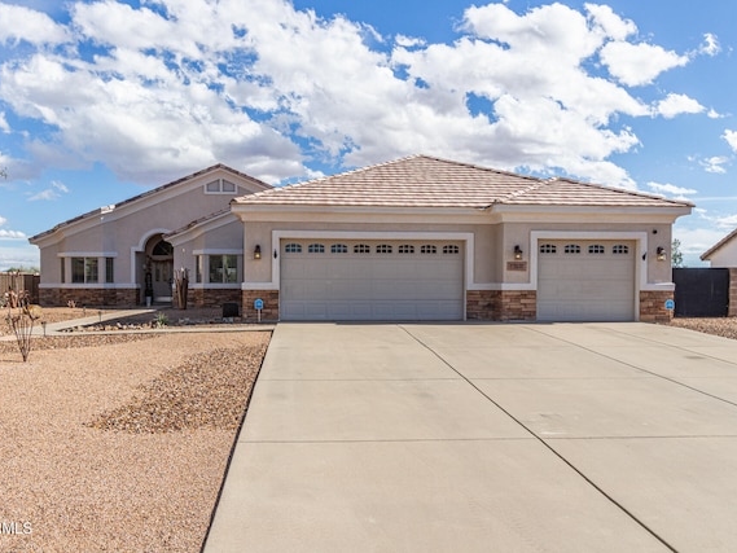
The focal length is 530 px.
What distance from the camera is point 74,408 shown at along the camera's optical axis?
20.0 ft

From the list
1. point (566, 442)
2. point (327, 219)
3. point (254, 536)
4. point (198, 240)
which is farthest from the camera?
point (198, 240)

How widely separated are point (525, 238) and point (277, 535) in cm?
1282

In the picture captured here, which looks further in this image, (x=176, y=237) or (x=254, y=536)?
(x=176, y=237)

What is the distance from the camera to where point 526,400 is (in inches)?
260

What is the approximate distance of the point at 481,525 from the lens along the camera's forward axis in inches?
139

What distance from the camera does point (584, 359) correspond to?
9.42m

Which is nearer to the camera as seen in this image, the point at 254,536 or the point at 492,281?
the point at 254,536

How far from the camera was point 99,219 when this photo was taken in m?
22.8

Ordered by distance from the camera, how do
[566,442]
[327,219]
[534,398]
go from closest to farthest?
[566,442] → [534,398] → [327,219]

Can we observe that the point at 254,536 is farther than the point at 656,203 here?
No

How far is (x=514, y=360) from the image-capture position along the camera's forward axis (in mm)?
9250

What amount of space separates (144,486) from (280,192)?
1169 cm

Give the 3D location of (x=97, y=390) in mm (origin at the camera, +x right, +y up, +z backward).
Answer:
(-3613, -1519, -6932)

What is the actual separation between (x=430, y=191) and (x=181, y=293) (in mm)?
10562

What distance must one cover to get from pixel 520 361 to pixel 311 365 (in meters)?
3.58

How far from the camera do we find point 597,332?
13.0m

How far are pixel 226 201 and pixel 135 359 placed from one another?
15.6 m

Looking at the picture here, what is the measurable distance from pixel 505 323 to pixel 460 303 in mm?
1437

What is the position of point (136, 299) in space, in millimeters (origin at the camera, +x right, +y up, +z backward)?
(-10492, -1051, -23546)

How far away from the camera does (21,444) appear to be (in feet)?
16.1

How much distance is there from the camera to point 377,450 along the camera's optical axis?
16.0 ft

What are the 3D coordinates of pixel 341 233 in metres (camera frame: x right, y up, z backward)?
(-0.77, 1.20, -14.73)
